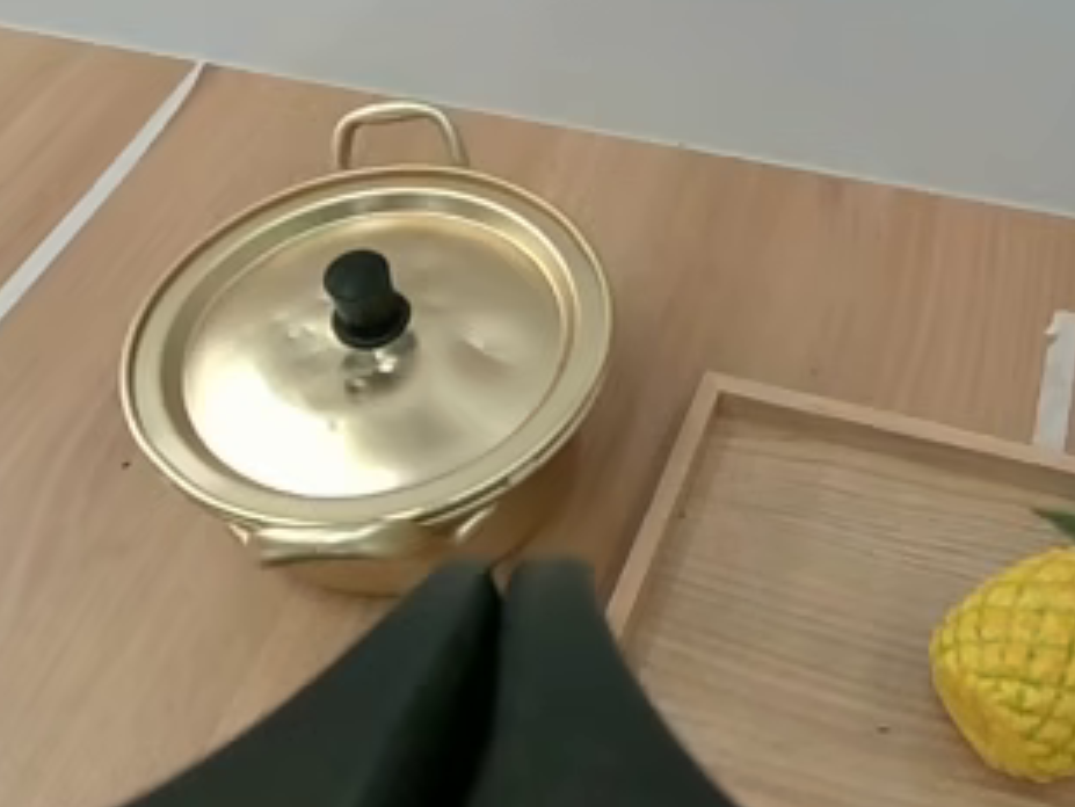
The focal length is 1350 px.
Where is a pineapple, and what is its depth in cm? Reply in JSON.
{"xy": [1041, 659], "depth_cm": 38.1}
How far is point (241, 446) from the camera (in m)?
0.441
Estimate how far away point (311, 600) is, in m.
0.482
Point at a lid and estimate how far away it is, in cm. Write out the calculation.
Pixel: (384, 342)
Opposite edges: (202, 499), (545, 204)
Size in pixels = √((545 - 202)² + (499 - 204)²) = 452 px
Real size ≈ 16.3 cm
Depth = focal length × real size / size in pixels = 1350 × 16.3 / 452 = 48.7 cm
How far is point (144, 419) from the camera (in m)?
0.449
